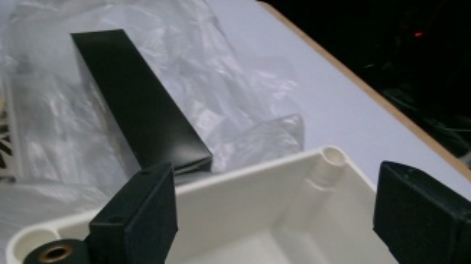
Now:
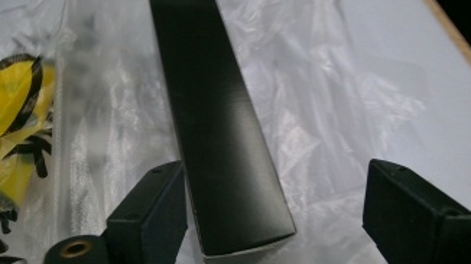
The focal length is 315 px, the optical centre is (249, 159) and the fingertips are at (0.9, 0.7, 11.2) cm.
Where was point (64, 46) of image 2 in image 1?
[8, 70]
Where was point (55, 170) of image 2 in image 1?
[17, 161]
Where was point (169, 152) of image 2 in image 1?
[108, 145]
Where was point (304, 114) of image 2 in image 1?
[210, 102]
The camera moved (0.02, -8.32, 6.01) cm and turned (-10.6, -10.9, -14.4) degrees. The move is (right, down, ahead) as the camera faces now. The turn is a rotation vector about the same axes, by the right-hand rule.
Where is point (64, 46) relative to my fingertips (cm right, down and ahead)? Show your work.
In image 1: (8, 70)
Lens distortion: small
Without the rotation = (8, 70) rotated by (10.6, 10.9, 14.4) degrees = (110, -33)
Shift in y = -33 - 46 = -79 px
Pixels from centre = -33 - 159 = -192 px
Depth = (focal length × move down - pixels from centre × move ahead) / shift = (315 × (-8.32) - (-192) × 6.01) / (-79) = (-2620.8 - (-1153.92)) / (-79) = -1466.88 / (-79) = 18.6 cm
Right of the camera = (x - centre x) × depth / focal length = (64 - 249) × 18.6 / 315 = -10.9 cm
Down from the camera = (y - centre y) × depth / focal length = (46 - 159) × 18.6 / 315 = -6.7 cm
Offset = (right, down, depth) - fingertips = (-10.9, -6.7, 18.6) - (0.9, 0.7, 11.2) = (-11.8, -7.4, 7.4) cm
Between the fingers? no
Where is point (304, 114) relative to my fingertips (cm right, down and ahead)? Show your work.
In image 1: (210, 102)
Lens distortion: small
Without the rotation = (210, 102) rotated by (10.6, 10.9, 14.4) degrees = (293, 39)
Shift in y = 39 - 114 = -75 px
Pixels from centre = 39 - 159 = -120 px
Depth = (focal length × move down - pixels from centre × move ahead) / shift = (315 × (-8.32) - (-120) × 6.01) / (-75) = (-2620.8 - (-721.2)) / (-75) = -1899.6 / (-75) = 25.3 cm
Right of the camera = (x - centre x) × depth / focal length = (304 - 249) × 25.3 / 315 = 4.4 cm
Down from the camera = (y - centre y) × depth / focal length = (114 - 159) × 25.3 / 315 = -3.6 cm
Offset = (right, down, depth) - fingertips = (4.4, -3.6, 25.3) - (0.9, 0.7, 11.2) = (3.5, -4.3, 14.1) cm
Between the fingers? no
